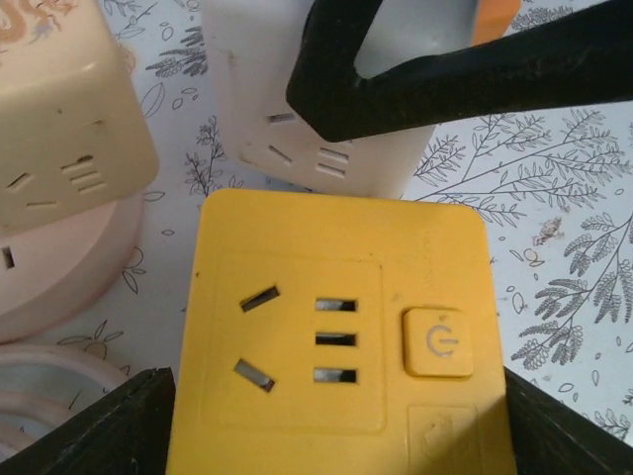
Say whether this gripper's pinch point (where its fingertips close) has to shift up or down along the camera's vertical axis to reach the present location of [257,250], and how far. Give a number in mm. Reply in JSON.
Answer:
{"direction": "up", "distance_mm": 32}

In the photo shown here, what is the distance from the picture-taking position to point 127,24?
20.6 cm

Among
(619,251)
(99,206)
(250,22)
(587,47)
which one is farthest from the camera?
(619,251)

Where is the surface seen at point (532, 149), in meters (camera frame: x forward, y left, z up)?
(0.209, -0.106, 0.043)

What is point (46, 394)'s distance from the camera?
143 millimetres

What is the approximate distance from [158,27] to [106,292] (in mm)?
133

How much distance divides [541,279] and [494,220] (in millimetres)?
32

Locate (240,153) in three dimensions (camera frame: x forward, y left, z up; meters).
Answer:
(0.118, 0.021, 0.023)

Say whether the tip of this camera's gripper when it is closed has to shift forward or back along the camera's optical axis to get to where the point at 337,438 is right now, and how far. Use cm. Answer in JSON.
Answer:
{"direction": "back", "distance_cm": 2.5}

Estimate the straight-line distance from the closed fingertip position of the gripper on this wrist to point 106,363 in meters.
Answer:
0.090

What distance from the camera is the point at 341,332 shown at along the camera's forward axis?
0.077 metres

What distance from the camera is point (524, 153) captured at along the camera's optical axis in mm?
207

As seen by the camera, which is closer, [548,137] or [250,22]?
[250,22]

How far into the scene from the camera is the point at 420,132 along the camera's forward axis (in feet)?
0.312

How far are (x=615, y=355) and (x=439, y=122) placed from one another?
15.6cm

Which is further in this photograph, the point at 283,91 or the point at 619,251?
the point at 619,251

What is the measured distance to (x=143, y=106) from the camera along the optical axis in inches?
7.50

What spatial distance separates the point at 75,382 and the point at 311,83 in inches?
5.15

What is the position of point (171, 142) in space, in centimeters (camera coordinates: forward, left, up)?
(18.5, 6.3, 4.1)

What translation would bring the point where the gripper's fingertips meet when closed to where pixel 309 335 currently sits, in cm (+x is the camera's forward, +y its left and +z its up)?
(-1.9, 0.3, 1.7)

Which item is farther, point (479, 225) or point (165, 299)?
point (165, 299)

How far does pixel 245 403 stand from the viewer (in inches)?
2.80

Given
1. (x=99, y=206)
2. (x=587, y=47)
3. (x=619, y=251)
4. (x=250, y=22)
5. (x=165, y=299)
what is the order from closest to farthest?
(x=587, y=47), (x=250, y=22), (x=99, y=206), (x=165, y=299), (x=619, y=251)

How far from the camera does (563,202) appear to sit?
200mm

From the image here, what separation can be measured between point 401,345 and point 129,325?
4.57 inches

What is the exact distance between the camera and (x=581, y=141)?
215mm

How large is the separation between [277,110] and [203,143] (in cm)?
9.7
